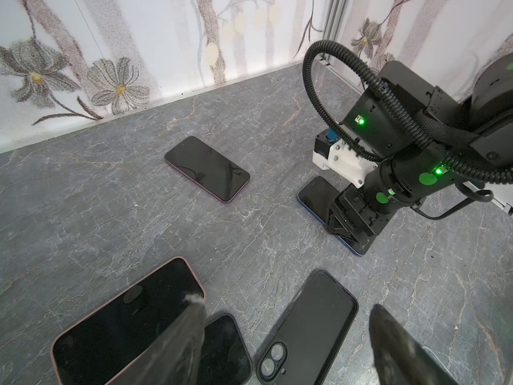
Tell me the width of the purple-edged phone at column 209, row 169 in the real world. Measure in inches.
Approximately 2.7 in.

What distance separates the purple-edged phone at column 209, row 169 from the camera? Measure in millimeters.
Approximately 382 mm.

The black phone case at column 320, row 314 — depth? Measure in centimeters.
Approximately 29.8 cm.

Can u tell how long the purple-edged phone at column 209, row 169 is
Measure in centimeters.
Approximately 14.5 cm.

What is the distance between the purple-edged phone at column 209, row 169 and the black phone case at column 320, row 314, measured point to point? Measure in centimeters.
Approximately 28.2 cm.

